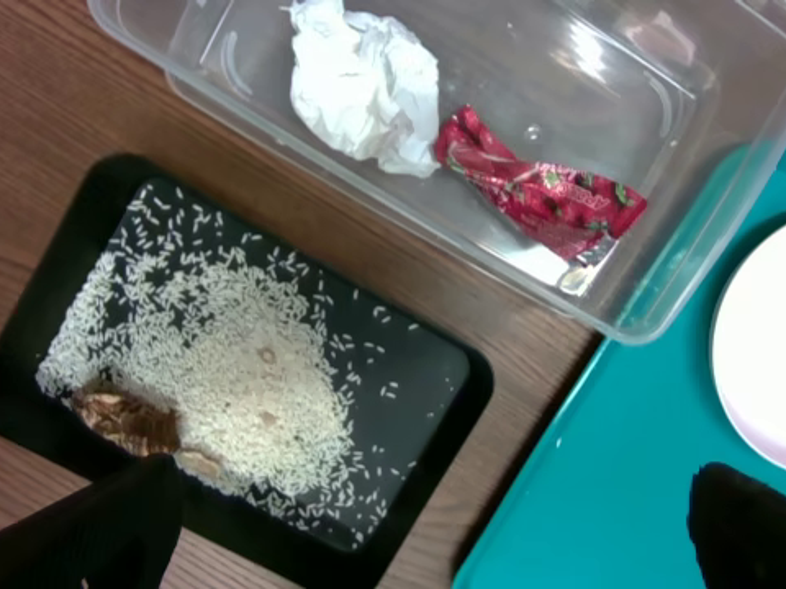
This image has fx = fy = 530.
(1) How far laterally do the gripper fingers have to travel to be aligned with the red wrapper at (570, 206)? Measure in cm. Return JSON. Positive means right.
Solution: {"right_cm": 7.6}
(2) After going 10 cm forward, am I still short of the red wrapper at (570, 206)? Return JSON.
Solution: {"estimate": true}
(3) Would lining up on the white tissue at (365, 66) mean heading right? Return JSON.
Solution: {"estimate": false}
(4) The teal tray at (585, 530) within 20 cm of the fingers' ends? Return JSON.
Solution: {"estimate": false}
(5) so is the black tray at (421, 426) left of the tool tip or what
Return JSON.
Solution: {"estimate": true}
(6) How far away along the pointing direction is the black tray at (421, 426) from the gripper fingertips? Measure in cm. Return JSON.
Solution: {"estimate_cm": 21.8}
